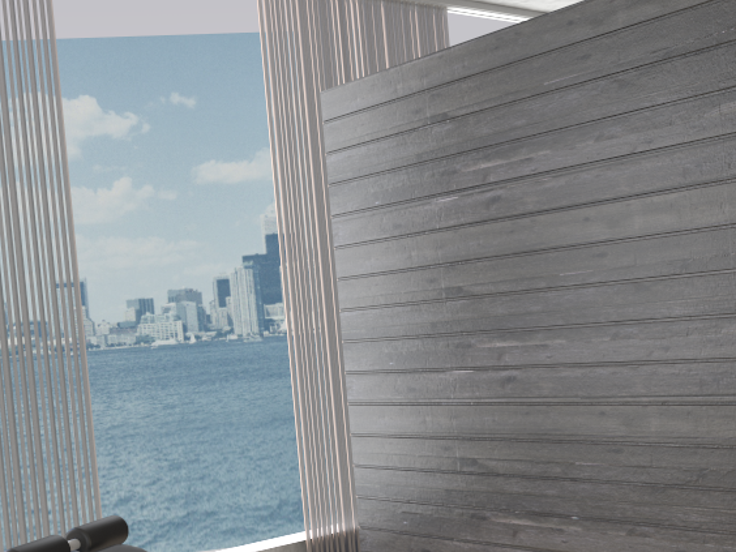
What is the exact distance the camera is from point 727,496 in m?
3.25

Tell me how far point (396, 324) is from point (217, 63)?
30.5 m

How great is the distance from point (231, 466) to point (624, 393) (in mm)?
30680

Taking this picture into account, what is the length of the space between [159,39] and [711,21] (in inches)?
1254

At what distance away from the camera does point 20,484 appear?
434 cm

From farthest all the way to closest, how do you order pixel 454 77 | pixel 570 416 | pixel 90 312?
pixel 90 312 → pixel 454 77 → pixel 570 416

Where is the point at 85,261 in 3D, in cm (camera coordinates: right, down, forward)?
(-787, -37, 3320)

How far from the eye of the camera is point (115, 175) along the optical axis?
33.4m

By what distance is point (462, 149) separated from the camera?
408 cm

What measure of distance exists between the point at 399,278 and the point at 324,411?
1.04 meters

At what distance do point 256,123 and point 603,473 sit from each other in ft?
102

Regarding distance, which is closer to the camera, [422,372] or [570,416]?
[570,416]

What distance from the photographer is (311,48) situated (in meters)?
5.36

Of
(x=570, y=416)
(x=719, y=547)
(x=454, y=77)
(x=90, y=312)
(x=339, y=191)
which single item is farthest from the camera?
(x=90, y=312)

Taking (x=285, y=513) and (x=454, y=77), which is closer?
(x=454, y=77)

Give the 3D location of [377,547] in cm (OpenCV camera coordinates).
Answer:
(4, 108, 457)

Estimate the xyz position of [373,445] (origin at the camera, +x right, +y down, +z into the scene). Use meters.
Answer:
(0.02, 0.67, 4.56)

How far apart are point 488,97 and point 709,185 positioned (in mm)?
959

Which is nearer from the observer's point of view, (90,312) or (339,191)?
(339,191)

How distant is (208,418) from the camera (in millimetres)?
33412

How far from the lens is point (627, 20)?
349 centimetres

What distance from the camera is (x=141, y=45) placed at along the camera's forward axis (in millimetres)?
33713

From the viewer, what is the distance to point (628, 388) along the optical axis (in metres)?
3.53
